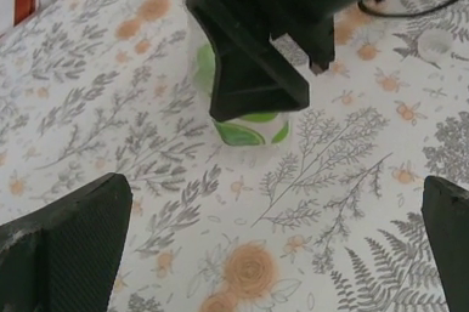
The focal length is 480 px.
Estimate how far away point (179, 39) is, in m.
0.542
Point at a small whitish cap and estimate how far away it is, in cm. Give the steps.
Location: (435, 44)
Edges: (417, 46), (451, 46)
Span in pixels = 451 − 417 = 34 px
Real span ≈ 3.2 cm
Distance = focal length × real span / span in pixels = 480 × 3.2 / 34 = 45.2 cm
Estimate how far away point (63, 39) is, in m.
0.584
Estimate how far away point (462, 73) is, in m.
0.443
